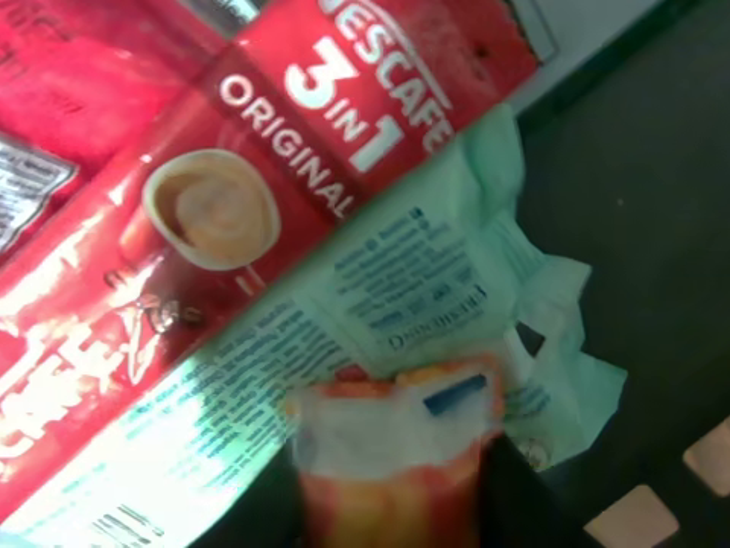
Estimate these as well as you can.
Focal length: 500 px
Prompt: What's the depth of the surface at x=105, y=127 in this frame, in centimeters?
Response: 6.7 centimeters

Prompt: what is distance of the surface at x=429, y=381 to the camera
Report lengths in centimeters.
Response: 8.3 centimeters

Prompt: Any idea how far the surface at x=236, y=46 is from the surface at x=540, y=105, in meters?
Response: 0.060 meters

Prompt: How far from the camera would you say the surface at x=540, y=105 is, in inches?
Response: 3.8 inches

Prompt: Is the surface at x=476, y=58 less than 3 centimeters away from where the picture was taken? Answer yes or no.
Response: no

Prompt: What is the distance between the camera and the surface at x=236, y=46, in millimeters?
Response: 64 millimeters

